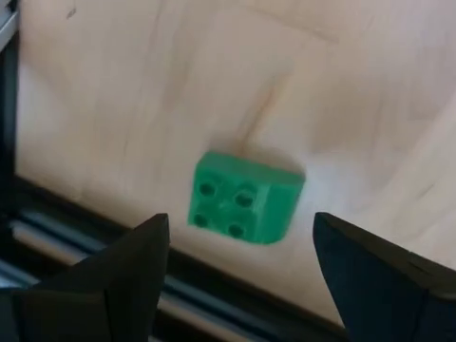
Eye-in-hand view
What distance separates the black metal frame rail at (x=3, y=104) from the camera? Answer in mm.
The z-distance from the camera to the black metal frame rail at (x=3, y=104) is 162 millimeters.
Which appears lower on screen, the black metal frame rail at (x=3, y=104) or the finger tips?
In the photo, the finger tips appear lower than the black metal frame rail at (x=3, y=104).
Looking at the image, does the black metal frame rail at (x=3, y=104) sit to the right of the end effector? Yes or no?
No.
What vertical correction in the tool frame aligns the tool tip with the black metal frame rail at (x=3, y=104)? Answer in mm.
In the wrist camera image, the vertical offset of the black metal frame rail at (x=3, y=104) from the gripper's pointing line is 33 millimeters up.
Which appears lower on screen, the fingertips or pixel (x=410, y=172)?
In the camera image, the fingertips appear lower than pixel (x=410, y=172).
